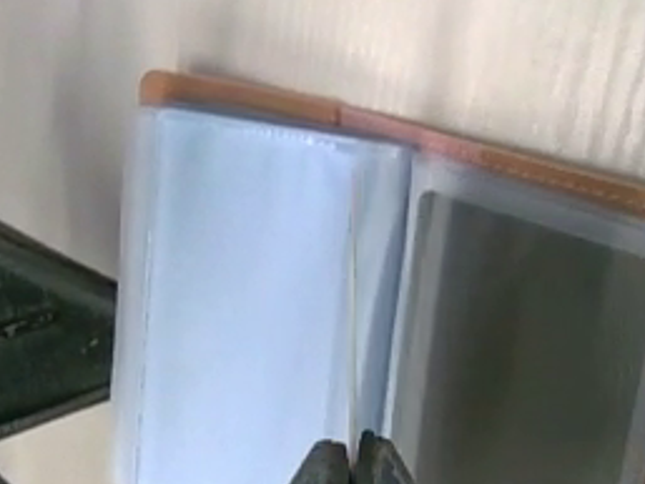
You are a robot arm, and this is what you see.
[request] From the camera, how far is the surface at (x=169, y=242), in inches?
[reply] 8.8 in
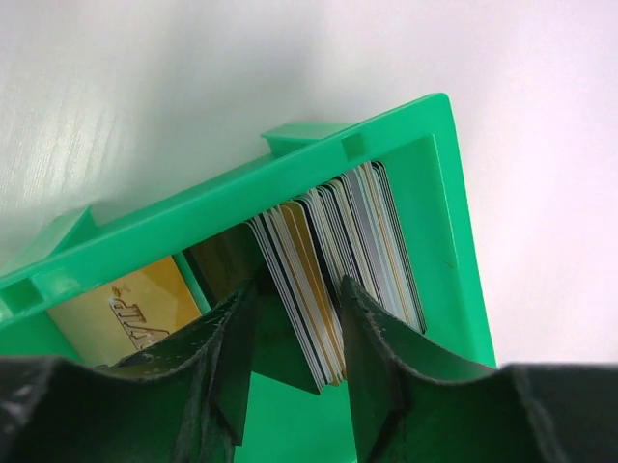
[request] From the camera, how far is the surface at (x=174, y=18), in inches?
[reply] 5.9 in
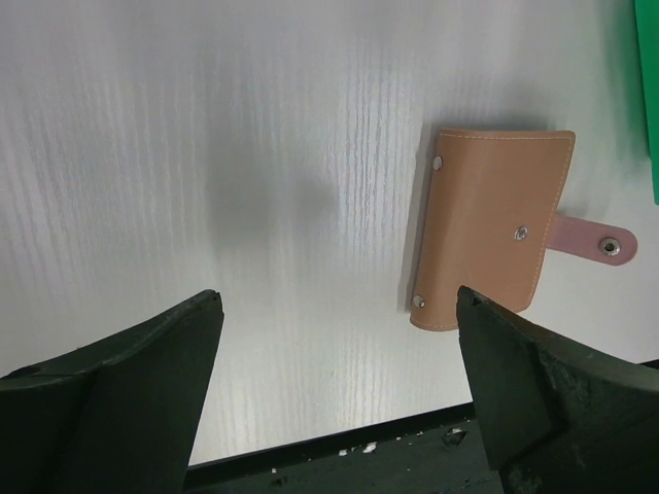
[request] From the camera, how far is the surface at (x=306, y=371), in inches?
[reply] 8.8 in
